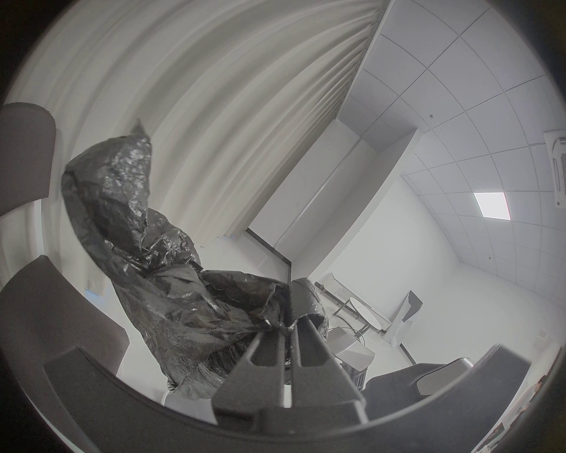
The distance from the camera to the spot at [418, 231] is 2.6 metres.
The spot at [380, 239] sits 2.7 metres from the camera.
The range from the camera to the spot at [270, 257] is 2.7 metres.
The depth at the spot at [263, 103] is 0.7 metres.
The depth at the spot at [230, 223] is 1.9 metres.
The spot at [360, 295] appears at a camera distance of 2.7 metres.
Looking through the camera, the spot at [364, 288] is about 2.7 metres away.
